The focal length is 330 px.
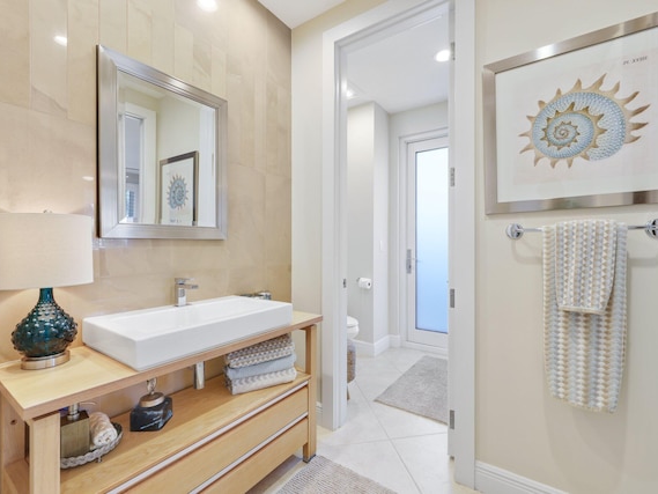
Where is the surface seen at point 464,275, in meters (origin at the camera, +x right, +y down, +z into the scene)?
(0.65, 0.14, 1.56)

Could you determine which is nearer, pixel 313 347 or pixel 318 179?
pixel 313 347

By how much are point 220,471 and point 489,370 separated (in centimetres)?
123

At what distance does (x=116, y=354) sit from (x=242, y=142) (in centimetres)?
127

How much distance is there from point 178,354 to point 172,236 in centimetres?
66

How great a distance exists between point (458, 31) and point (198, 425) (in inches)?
82.4

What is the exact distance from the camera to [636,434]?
1202 mm

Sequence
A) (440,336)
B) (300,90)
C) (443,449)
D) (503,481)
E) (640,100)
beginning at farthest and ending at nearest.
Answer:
(440,336) > (300,90) > (443,449) > (503,481) > (640,100)

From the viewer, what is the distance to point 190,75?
1.65 metres

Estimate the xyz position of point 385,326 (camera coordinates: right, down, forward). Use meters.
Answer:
(0.63, 0.89, 3.63)

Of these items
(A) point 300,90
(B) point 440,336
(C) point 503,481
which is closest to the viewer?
(C) point 503,481

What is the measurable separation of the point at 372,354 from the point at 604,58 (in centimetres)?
288

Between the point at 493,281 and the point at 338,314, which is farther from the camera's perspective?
the point at 338,314

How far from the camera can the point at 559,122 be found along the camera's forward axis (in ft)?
4.39

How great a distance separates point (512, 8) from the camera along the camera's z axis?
1.44m

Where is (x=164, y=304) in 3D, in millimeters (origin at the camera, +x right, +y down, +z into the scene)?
(-768, 271, 1534)

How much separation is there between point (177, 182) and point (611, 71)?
190cm

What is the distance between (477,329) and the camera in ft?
5.03

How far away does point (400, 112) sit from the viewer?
11.7 ft

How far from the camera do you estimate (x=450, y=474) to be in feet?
5.34

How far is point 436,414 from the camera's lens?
2.19 m

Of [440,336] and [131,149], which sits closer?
[131,149]

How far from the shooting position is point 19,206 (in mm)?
1123
